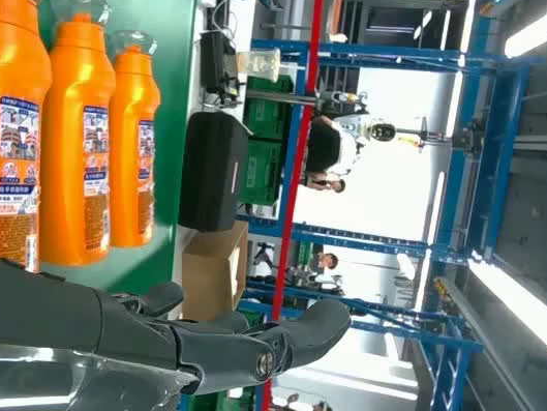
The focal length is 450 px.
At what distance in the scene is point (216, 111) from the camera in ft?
3.125

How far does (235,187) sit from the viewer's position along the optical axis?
1.025 m

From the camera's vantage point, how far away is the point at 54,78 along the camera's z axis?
43.8 centimetres

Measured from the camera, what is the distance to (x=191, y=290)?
1091 mm

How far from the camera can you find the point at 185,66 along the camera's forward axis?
88.3cm

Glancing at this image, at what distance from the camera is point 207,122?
0.935m
